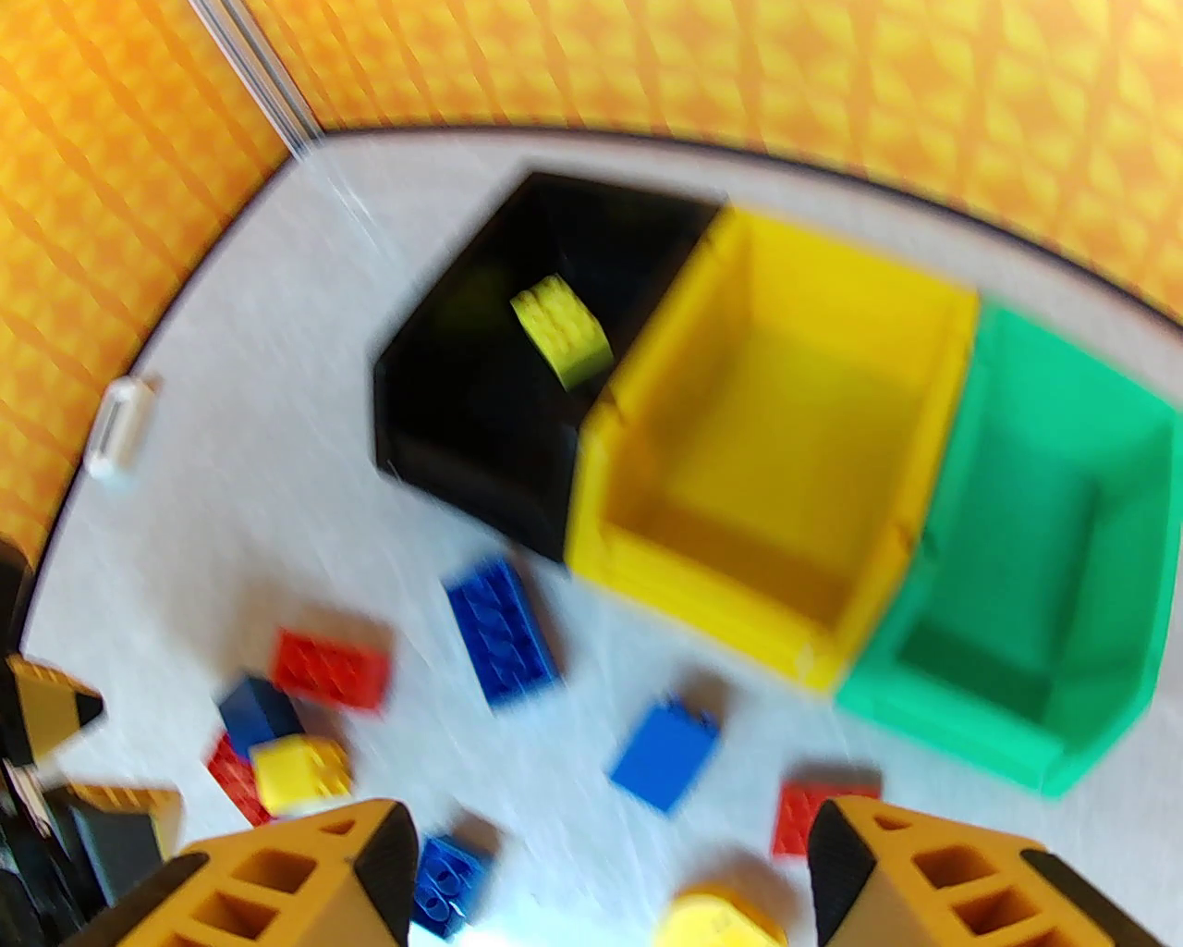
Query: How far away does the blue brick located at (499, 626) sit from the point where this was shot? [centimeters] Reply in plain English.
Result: In camera coordinates, the blue brick located at (499, 626) has a depth of 27.3 cm.
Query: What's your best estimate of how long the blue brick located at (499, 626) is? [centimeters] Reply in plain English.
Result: Physically, the blue brick located at (499, 626) is about 6.1 cm in length.
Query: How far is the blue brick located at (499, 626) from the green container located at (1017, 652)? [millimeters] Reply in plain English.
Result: The Euclidean distance from the blue brick located at (499, 626) to the green container located at (1017, 652) measures 241 mm.
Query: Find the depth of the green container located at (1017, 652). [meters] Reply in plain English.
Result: Relative to the camera, the green container located at (1017, 652) sits at a depth of 0.229 m.
